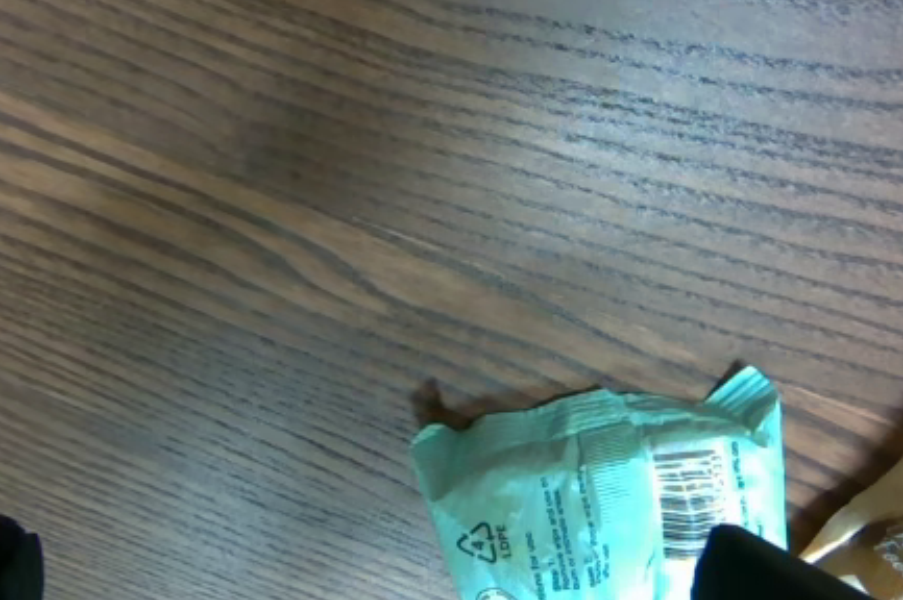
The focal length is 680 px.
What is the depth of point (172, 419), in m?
0.18
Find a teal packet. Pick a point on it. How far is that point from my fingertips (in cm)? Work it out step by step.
Where the fingertips would meet: pixel (347, 557), depth: about 9.5 cm
Teal packet: pixel (582, 490), depth: about 14.6 cm
Forward = object depth - fingertip depth = 14.6 - 9.5 = 5.1 cm
Right of the fingertips: about 5.0 cm
Down from the fingertips: about 0.4 cm
Straight-line distance = sqrt(forward^2 + right^2 + down^2) = sqrt(5.1^2 + 5.0^2 + 0.4^2) = 7.2 cm
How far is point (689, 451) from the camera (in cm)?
14.4
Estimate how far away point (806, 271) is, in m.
0.15
